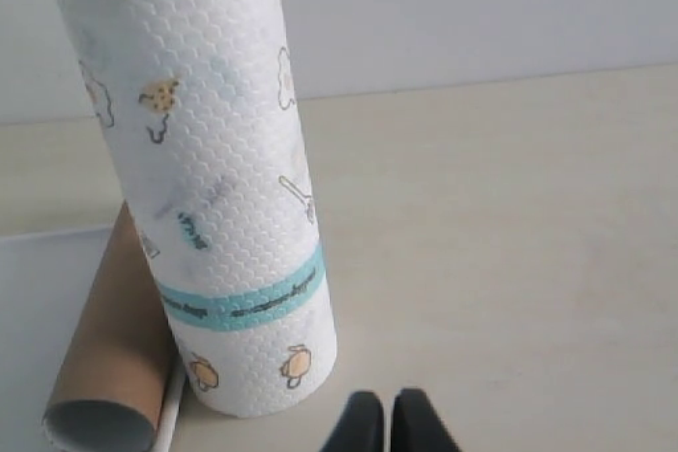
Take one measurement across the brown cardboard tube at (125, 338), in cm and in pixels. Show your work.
True size ~ 5.1 cm
Edges: (78, 322), (174, 356)
Apparent size = sqrt((174 - 78)**2 + (356 - 322)**2) = 102 px
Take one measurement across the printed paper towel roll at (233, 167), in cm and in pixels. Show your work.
True size ~ 7.7 cm
Edges: (128, 203), (302, 144)
Apparent size = sqrt((302 - 128)**2 + (203 - 144)**2) = 184 px
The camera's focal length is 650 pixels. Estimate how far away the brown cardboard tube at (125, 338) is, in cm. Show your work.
Distance from the camera = focal length * true size / apparent size = 650 * 5.1 / 102 = 32.5 cm
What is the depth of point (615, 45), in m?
0.634
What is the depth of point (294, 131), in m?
0.280
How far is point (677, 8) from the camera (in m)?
0.612
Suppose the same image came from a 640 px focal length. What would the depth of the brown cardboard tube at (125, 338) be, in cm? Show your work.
Distance from the camera = focal length * true size / apparent size = 640 * 5.1 / 102 = 32.0 cm
